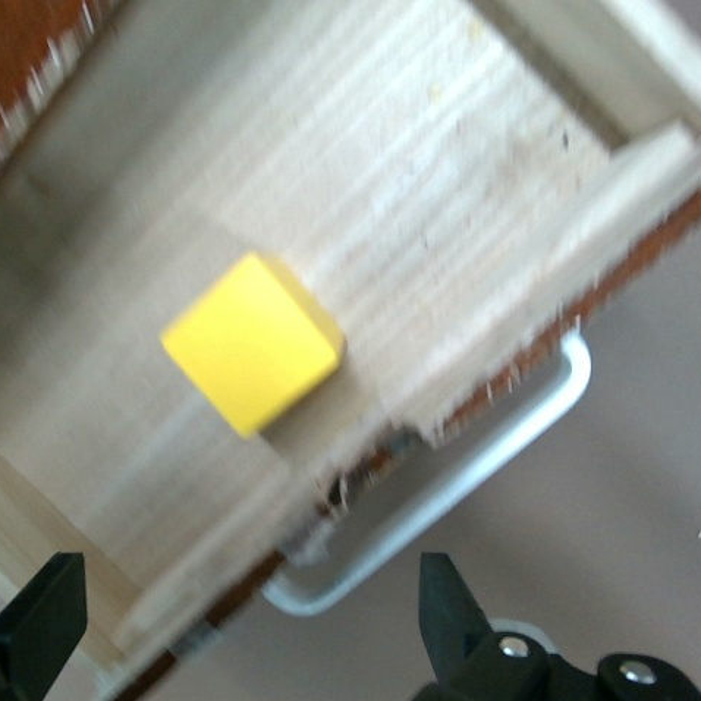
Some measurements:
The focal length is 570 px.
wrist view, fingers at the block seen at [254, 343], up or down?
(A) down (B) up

(B)

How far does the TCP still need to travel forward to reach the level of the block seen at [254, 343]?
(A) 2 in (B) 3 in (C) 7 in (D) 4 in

(A)

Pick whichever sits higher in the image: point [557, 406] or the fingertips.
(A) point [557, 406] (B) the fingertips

(A)

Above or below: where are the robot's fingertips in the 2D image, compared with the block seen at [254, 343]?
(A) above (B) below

(B)

